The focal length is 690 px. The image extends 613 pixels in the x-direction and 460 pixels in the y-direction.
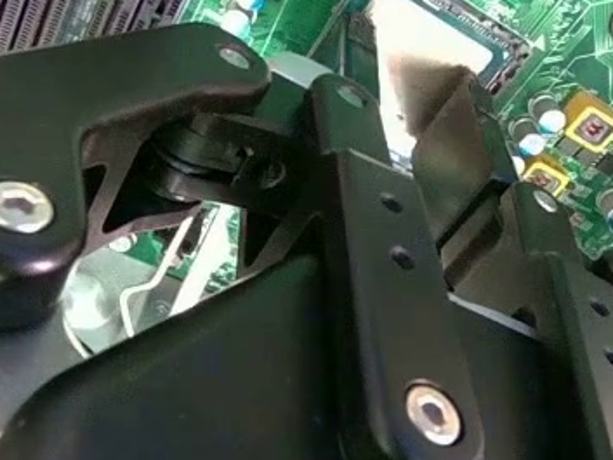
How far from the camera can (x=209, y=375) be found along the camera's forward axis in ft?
0.22

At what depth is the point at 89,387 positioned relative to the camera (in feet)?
0.20

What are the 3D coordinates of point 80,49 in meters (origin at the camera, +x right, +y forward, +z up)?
(-0.031, 0.095, 0.025)

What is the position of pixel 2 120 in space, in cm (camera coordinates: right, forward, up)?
(-3.4, 7.9, 1.2)

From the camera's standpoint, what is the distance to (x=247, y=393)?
0.225ft

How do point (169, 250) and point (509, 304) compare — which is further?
point (169, 250)

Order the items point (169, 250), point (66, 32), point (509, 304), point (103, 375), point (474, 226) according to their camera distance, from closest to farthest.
point (103, 375), point (509, 304), point (474, 226), point (66, 32), point (169, 250)

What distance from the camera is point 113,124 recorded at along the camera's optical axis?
89mm

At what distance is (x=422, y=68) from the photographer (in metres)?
0.15

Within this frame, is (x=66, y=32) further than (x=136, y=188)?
Yes

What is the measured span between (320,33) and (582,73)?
0.06 meters

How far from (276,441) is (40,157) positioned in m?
0.04

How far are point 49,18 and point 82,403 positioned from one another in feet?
0.36

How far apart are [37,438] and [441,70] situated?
119 millimetres

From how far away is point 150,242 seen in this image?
19.3cm

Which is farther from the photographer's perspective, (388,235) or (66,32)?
(66,32)

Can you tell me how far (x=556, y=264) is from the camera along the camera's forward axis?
105mm

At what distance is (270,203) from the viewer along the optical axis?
117mm

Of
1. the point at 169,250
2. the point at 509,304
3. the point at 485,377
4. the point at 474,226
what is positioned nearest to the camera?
the point at 485,377

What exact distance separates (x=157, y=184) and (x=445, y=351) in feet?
0.19

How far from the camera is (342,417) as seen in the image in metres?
0.07

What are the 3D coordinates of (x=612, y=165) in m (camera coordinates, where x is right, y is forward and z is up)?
(0.078, 0.171, 0.016)
